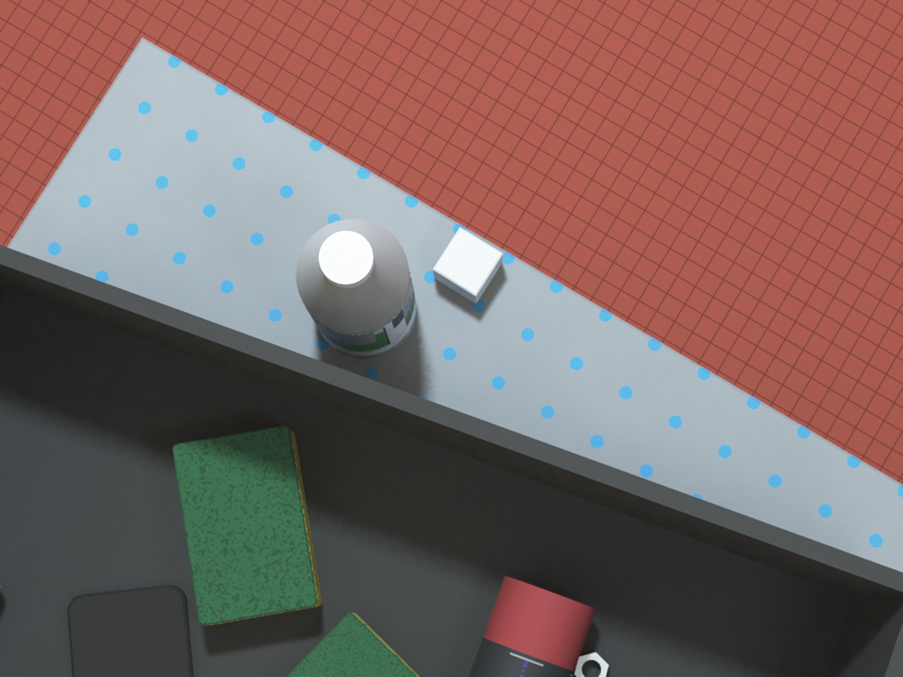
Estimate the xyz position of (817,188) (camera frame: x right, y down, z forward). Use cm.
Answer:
(42.4, -17.4, 217.9)

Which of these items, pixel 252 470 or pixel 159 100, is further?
pixel 159 100

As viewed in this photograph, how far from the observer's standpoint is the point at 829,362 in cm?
215.0

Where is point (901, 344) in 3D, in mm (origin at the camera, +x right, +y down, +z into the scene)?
(514, 7, 2152)

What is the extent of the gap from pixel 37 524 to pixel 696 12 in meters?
1.250

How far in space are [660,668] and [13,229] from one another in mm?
1231

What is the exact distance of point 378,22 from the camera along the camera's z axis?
7.267ft

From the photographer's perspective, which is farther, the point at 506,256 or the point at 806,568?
the point at 506,256

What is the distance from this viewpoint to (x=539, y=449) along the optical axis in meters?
1.044

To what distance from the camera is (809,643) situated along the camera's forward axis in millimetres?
1191

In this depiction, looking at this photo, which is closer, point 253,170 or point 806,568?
point 806,568

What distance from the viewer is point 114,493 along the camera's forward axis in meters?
1.211

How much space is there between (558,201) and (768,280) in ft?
0.847

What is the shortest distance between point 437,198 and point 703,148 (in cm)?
31.5

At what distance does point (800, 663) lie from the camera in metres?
1.189

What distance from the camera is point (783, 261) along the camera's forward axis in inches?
85.34

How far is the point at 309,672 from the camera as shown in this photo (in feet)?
3.820

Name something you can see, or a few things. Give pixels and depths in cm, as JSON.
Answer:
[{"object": "sponge", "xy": [247, 525], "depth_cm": 116.8}, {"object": "bottle", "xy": [357, 287], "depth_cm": 106.9}]
